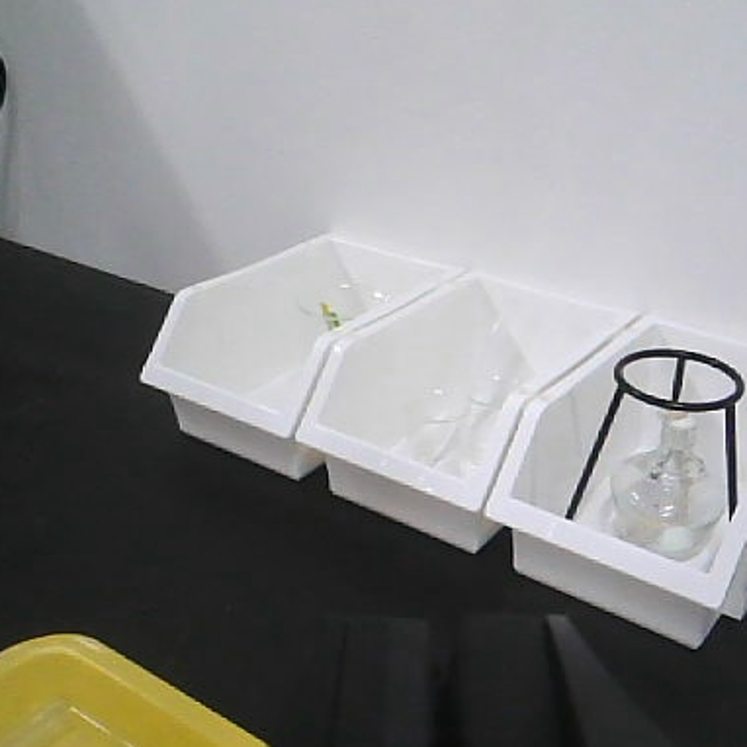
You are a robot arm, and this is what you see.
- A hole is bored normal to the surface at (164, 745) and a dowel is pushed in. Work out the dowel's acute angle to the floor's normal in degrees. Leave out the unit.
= 74
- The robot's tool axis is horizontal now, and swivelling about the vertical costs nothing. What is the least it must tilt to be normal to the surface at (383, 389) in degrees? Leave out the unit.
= 6
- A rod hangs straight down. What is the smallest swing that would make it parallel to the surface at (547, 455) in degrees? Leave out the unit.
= 8
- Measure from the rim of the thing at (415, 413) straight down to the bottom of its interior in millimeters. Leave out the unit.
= 101
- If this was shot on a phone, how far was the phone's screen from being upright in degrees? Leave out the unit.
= 27
